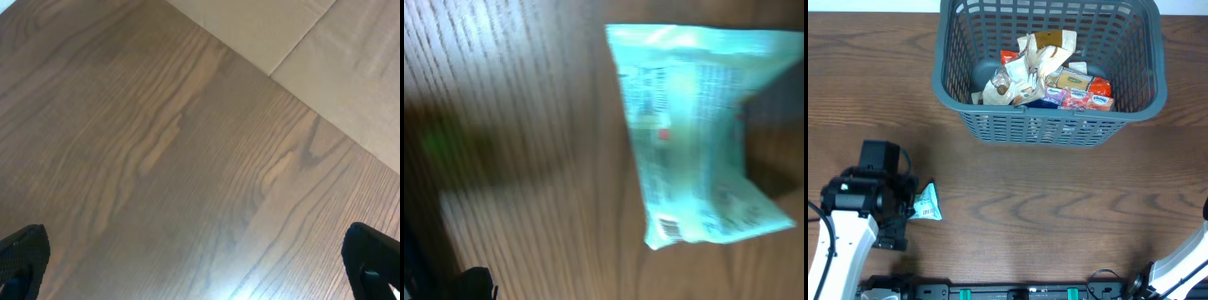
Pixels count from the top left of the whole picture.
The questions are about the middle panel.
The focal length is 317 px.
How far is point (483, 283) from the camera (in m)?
0.091
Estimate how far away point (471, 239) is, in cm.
20.1
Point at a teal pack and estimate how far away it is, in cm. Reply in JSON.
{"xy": [703, 136], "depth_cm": 13.5}
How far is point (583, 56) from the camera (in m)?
0.158
